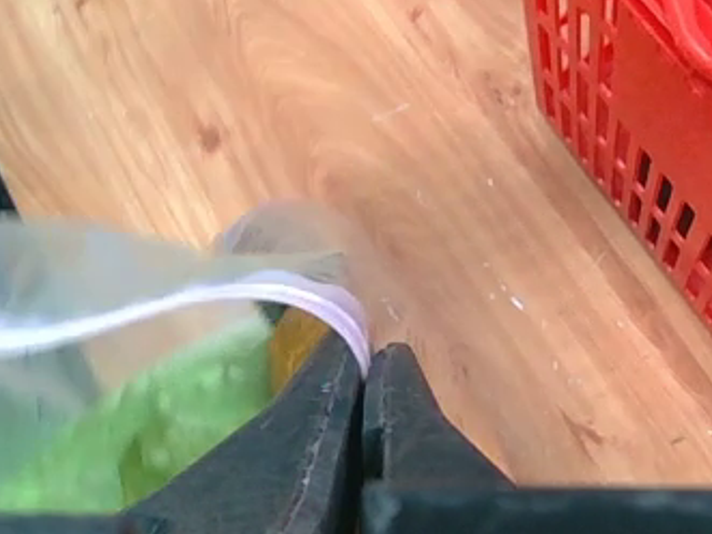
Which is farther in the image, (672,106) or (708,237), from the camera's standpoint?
(708,237)

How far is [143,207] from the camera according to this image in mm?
526

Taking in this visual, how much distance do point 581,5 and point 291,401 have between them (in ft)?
0.921

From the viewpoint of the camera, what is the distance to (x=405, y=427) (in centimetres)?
10.2

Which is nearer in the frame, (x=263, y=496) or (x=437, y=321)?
(x=263, y=496)

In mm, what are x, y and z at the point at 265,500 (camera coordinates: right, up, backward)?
(-8, -21, -82)

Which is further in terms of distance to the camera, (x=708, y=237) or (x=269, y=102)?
(x=269, y=102)

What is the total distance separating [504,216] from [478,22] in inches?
4.84

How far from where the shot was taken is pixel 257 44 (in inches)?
21.68

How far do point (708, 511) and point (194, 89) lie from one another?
0.535 meters

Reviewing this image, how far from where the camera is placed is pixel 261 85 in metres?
0.541

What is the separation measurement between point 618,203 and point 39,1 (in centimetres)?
37.3

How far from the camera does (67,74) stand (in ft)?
1.835

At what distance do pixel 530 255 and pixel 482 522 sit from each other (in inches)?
18.28

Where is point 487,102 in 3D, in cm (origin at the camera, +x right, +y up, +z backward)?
(7.5, 9.4, -52.1)

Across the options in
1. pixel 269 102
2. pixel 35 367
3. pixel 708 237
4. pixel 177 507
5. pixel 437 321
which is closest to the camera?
pixel 177 507

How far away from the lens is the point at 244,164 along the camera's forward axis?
52.7cm

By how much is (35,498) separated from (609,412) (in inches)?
13.74

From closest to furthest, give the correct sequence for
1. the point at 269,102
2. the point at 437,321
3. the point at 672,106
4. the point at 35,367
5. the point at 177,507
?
the point at 177,507 → the point at 35,367 → the point at 672,106 → the point at 437,321 → the point at 269,102

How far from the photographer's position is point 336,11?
55.1cm

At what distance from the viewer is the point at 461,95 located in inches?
20.64

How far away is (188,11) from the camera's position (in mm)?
564

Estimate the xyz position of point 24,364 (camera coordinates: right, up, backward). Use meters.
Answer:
(-0.057, -0.017, -0.162)
